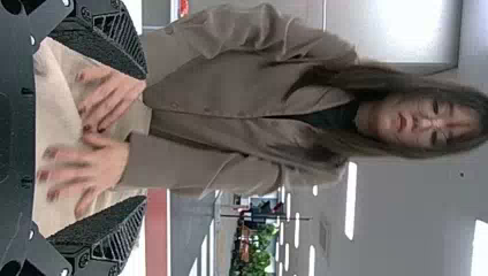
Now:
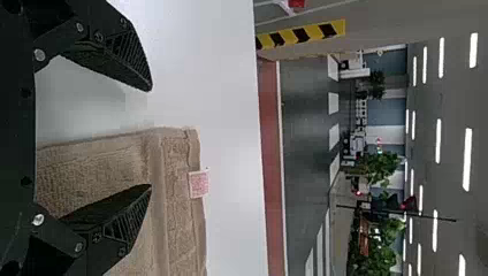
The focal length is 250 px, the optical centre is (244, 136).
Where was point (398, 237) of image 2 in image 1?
[272, 240]
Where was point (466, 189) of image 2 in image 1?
[315, 194]
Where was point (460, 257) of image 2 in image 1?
[311, 247]
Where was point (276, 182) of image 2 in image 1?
[162, 193]
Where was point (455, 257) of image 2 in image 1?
[308, 248]
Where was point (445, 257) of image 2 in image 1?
[303, 250]
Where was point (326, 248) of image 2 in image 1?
[210, 258]
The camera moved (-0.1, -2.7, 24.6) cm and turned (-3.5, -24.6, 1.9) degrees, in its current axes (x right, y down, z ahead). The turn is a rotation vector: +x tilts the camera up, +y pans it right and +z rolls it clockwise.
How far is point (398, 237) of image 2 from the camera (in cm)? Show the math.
Match in image 1: (272, 240)
Lens distortion: small
With the camera's turn undone = (272, 240) rotated by (3.5, 24.6, -1.9) degrees = (396, 234)
Shift in y = 234 - 237 = -3 px, too small to triangulate
Depth by eye ≈ 1015.0 cm
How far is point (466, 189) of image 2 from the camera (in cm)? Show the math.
Match in image 1: (315, 194)
Lens distortion: small
With the camera's turn undone = (315, 194) rotated by (3.5, 24.6, -1.9) degrees = (457, 186)
Shift in x = 457 - 466 = -9 px, too small to triangulate
Depth by eye ≈ 480.4 cm
